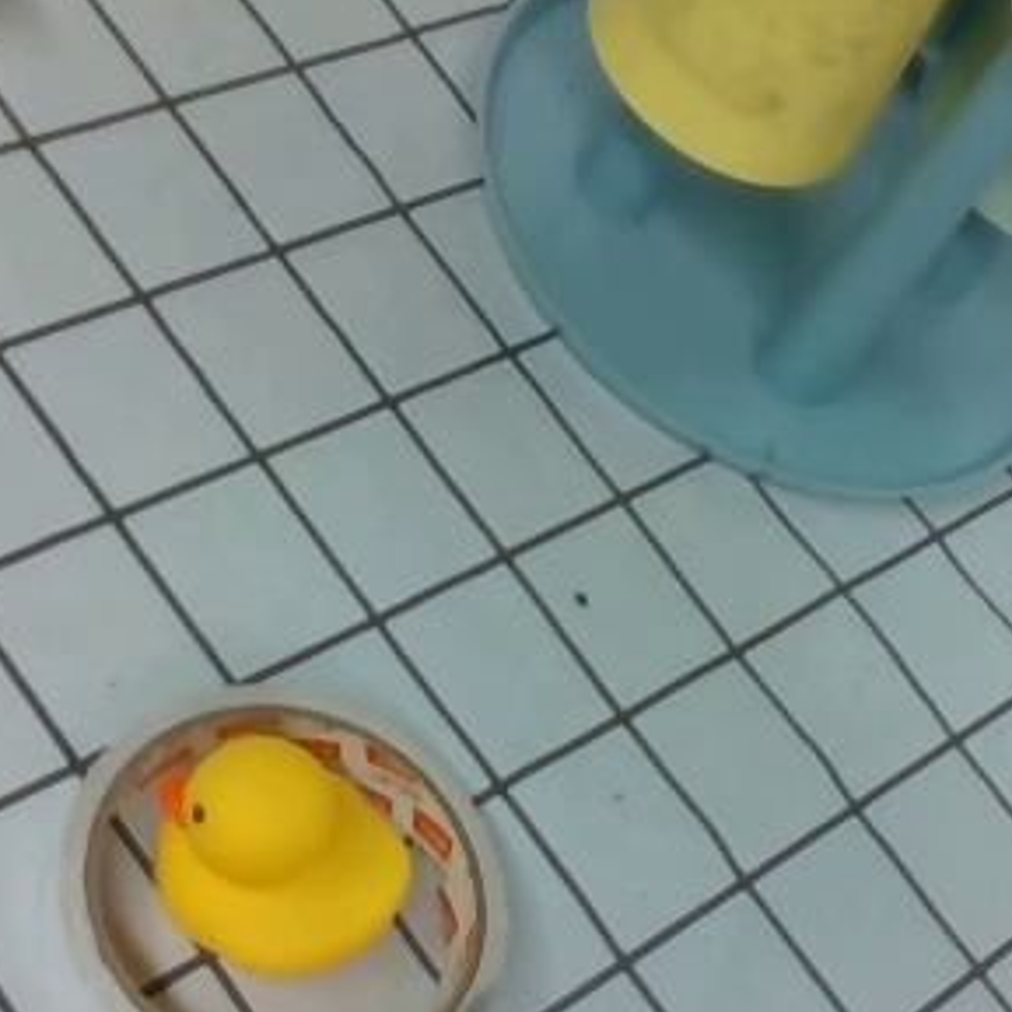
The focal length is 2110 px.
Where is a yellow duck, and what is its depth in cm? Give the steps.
Position in the image: (285, 873)
Edges: (186, 774), (361, 950)
Span in pixels = √((361 - 186)² + (950 - 774)²) = 248 px
Real span ≈ 5.1 cm
Distance from the camera = focal length · real span / span in pixels = 2110 · 5.1 / 248 = 43.4 cm
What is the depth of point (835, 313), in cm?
54.8
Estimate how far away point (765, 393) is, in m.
0.57
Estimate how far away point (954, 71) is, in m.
0.54
